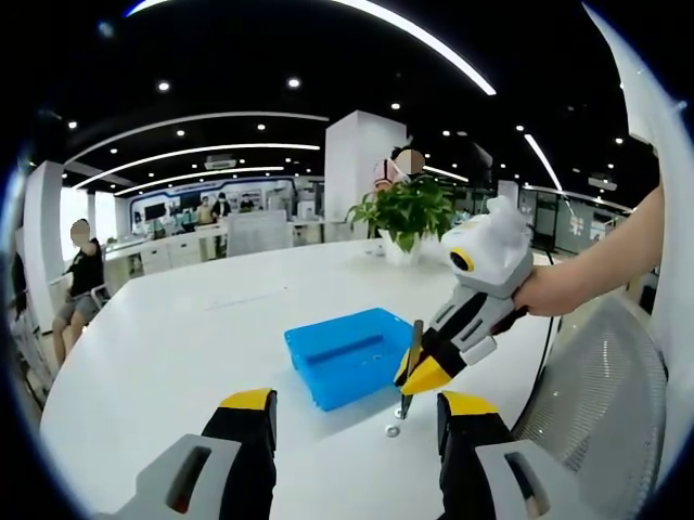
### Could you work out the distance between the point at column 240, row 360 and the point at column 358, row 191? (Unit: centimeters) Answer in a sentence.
In the real scene, the point at column 240, row 360 and the point at column 358, row 191 are separated by 288.5 cm, point to point.

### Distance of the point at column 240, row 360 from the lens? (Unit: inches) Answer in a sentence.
Measured from the camera, the point at column 240, row 360 is 12.2 in away.

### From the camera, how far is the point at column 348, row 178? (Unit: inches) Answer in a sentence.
The point at column 348, row 178 is at a depth of 115.6 in.

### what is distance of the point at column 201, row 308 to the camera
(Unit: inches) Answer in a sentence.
From the lens, the point at column 201, row 308 is about 18.4 in away.

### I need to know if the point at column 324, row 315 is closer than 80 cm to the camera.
yep

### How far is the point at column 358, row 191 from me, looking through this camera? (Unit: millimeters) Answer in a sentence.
The distance from the camera to the point at column 358, row 191 is 2874 mm.

